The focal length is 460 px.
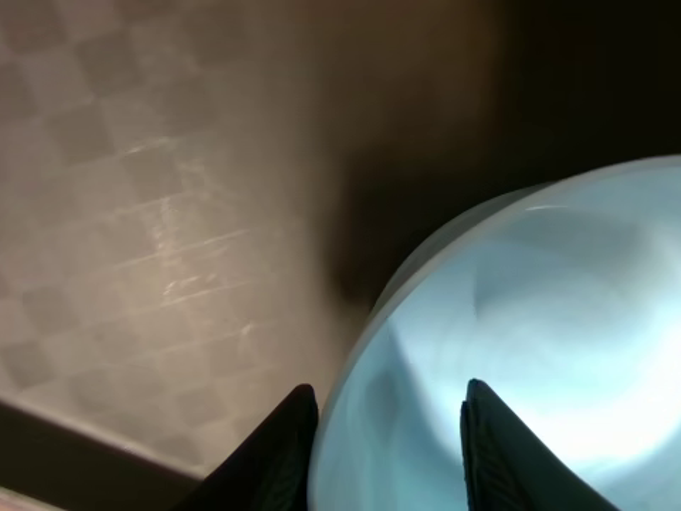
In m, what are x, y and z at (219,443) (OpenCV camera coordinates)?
(-0.034, 0.054, 0.135)

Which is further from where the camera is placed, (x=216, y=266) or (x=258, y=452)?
(x=216, y=266)

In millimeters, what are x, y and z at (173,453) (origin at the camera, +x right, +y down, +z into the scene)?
(-47, 57, 136)

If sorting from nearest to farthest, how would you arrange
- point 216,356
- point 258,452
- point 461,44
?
point 258,452 → point 461,44 → point 216,356

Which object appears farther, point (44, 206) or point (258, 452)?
point (44, 206)

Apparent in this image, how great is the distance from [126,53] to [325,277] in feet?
0.224

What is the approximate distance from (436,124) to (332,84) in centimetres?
2.6

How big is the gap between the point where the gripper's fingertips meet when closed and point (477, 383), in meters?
0.021

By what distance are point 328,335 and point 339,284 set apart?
0.015m

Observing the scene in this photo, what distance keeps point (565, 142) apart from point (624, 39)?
0.027 m

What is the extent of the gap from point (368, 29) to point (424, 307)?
0.067 metres

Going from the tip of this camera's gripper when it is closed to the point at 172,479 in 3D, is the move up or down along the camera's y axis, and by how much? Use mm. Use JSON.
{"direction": "down", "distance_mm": 30}

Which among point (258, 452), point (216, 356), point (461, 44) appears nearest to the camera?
point (258, 452)

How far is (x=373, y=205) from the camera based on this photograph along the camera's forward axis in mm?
114

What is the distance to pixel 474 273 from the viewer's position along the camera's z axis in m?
0.114

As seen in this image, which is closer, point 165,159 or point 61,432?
point 165,159

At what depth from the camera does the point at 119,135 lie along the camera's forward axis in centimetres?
11.1

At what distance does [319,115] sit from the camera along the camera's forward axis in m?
0.109

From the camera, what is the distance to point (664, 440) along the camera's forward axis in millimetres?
117

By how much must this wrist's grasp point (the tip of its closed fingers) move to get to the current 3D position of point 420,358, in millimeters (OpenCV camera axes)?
(12, -8, 23)

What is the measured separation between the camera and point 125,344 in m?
0.126

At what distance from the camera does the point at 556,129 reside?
10.9 centimetres

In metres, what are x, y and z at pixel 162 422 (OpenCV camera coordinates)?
(-0.049, 0.047, 0.133)

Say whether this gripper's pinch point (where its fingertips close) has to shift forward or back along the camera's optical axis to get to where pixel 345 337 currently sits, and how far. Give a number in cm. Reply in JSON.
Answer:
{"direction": "forward", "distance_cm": 3.1}

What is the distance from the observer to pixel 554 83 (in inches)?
4.17

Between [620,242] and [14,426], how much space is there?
0.533ft

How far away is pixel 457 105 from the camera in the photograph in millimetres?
108
